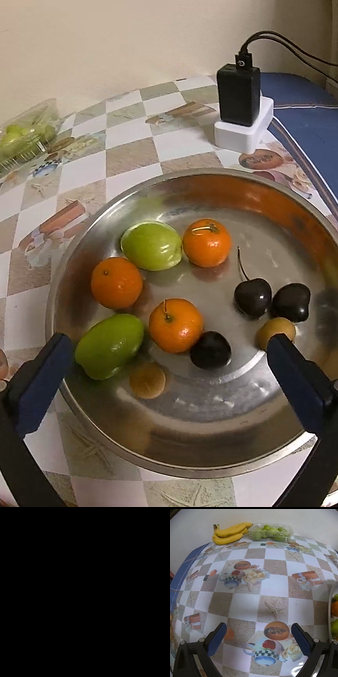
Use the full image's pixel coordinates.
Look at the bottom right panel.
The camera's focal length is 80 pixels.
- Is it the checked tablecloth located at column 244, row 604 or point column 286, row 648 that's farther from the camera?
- It would be the checked tablecloth located at column 244, row 604.
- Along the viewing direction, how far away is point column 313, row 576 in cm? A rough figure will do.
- The depth is 18 centimetres.
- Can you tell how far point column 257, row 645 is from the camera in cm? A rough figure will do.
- About 13 centimetres.
